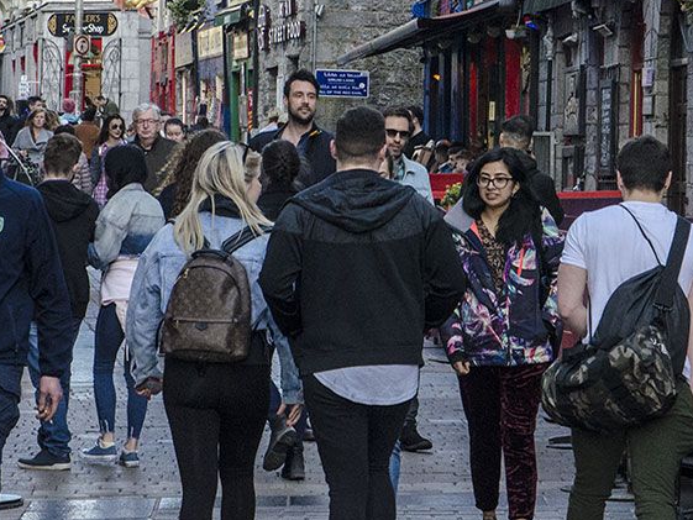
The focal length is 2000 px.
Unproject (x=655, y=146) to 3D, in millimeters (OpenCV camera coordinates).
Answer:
(1087, -400, 6984)

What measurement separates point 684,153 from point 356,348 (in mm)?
16263

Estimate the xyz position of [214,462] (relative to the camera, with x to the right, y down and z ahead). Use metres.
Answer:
(-0.46, 0.71, 7.01)

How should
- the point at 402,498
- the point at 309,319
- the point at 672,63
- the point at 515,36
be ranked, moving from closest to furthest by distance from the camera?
the point at 309,319, the point at 402,498, the point at 672,63, the point at 515,36

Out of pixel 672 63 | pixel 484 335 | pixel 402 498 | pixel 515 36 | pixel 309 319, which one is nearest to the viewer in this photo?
pixel 309 319

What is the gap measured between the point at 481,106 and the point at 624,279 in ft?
93.6

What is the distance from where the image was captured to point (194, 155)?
8.53 meters

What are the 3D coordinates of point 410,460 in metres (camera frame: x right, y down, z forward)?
(0.35, 1.08, 10.76)

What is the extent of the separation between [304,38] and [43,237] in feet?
125

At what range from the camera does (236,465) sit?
23.2 ft

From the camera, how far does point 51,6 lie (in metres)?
72.5

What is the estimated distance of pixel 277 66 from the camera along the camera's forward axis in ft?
160

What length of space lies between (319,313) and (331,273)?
0.46 ft

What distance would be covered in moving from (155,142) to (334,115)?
26929 millimetres

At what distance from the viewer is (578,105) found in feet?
90.7

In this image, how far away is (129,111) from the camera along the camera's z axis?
220 feet

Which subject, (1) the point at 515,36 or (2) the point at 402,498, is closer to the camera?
(2) the point at 402,498

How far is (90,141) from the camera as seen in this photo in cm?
2143

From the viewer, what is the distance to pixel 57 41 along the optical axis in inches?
2965

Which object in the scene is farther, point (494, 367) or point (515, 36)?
point (515, 36)

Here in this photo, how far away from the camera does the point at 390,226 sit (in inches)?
267

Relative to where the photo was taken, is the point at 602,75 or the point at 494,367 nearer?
the point at 494,367

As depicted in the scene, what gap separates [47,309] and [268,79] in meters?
43.3
